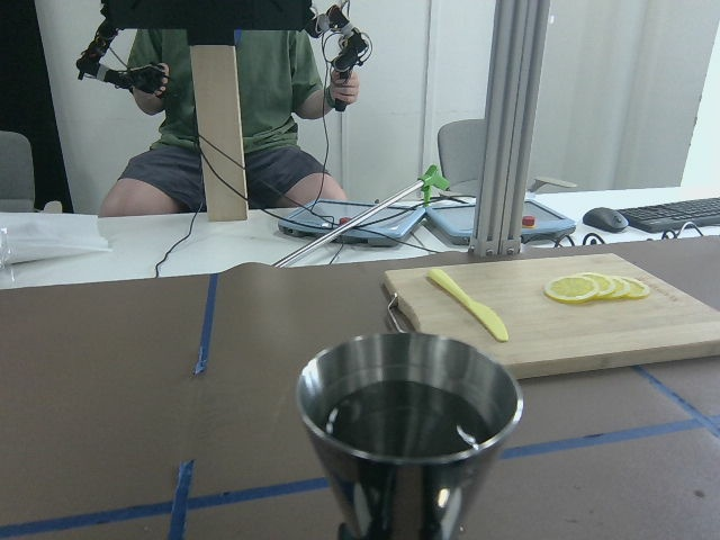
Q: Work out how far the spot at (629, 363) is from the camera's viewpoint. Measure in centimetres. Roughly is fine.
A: Somewhere near 49 centimetres.
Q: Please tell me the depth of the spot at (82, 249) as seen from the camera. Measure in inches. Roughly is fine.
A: It's about 42 inches away.
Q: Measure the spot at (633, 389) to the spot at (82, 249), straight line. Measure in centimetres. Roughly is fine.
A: About 102 centimetres, straight-line.
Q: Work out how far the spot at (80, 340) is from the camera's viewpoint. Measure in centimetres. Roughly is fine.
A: The camera is 54 centimetres from the spot at (80, 340).
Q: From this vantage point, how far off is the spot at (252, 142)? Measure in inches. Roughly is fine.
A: It's roughly 62 inches from the lens.
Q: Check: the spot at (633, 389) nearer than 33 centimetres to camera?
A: nope
